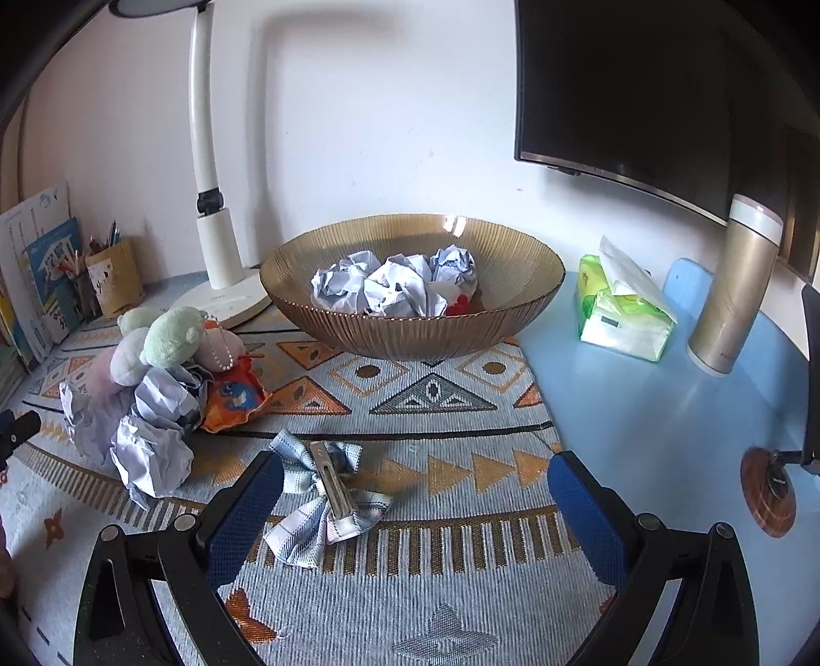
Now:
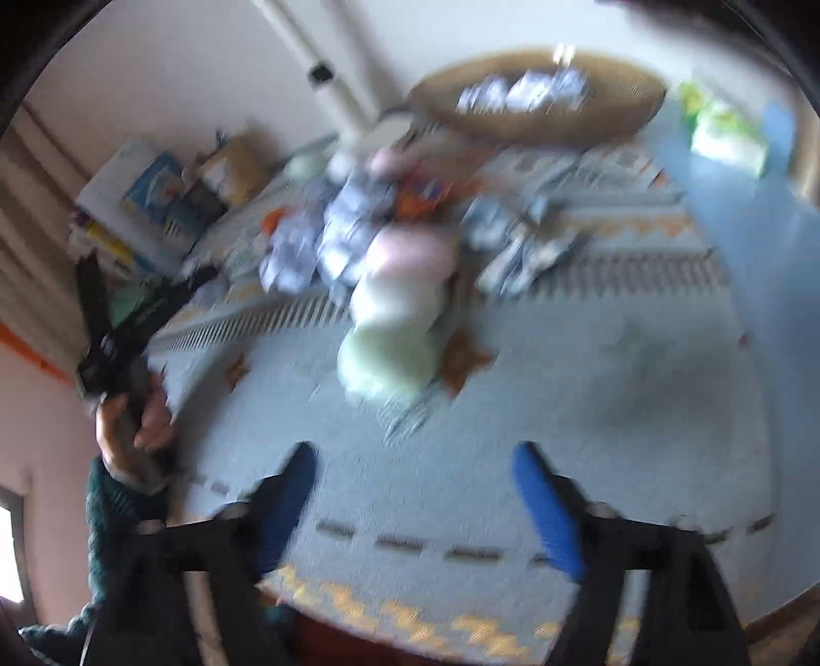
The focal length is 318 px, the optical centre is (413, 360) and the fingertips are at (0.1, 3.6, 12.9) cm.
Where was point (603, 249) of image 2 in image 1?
[428, 512]
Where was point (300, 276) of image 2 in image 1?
[105, 459]
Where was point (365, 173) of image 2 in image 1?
[175, 362]
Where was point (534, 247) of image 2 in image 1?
[335, 512]
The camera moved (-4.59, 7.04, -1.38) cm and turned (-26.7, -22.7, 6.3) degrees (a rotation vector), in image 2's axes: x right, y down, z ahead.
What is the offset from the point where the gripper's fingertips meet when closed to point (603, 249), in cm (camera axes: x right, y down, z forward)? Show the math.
Same point in image 1: (428, 512)
Lens distortion: too large to triangulate
Depth ≈ 16.7 cm
Right of the camera ≈ 12.1 cm
Down from the camera ≈ -7.1 cm
Offset = (right, down, depth) - fingertips = (12.1, -7.1, 16.7) - (0.1, 3.6, 12.9) = (12.0, -10.7, 3.8) cm
Is that point where the fingertips would close? no
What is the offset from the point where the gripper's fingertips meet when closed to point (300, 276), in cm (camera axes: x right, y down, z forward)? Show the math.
Same point in image 1: (105, 459)
Lens distortion: too large to triangulate
Depth ≈ 24.2 cm
Right of the camera ≈ -9.3 cm
Down from the camera ≈ -6.9 cm
Offset = (right, down, depth) - fingertips = (-9.3, -6.9, 24.2) - (0.1, 3.6, 12.9) = (-9.4, -10.5, 11.3) cm
Is that point where the fingertips would close? no
